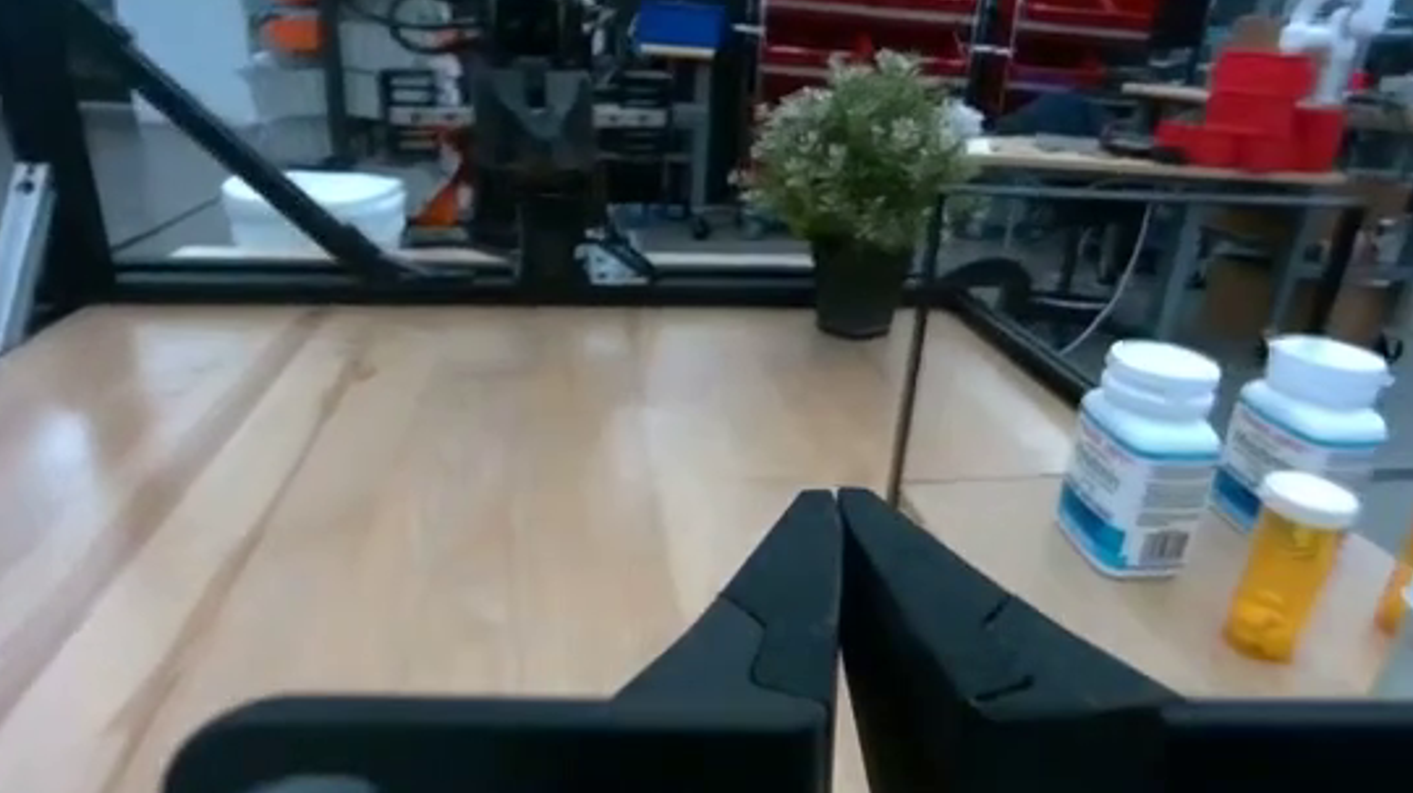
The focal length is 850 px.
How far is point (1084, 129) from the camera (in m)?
3.305
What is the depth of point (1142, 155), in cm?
285.3
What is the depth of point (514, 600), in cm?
36.3
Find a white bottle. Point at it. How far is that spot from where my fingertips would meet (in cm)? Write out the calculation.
Where the fingertips would meet: pixel (832, 523), depth ≈ 10.9 cm
White bottle: pixel (1144, 454), depth ≈ 30.6 cm
Forward = object depth − fingertip depth = 30.6 − 10.9 = 19.7 cm
Right of the fingertips ≈ 13.2 cm
Down from the fingertips ≈ 0.9 cm
Straight-line distance = √(forward² + right² + down²) = √(19.7² + 13.2² + 0.9²) = 23.7 cm
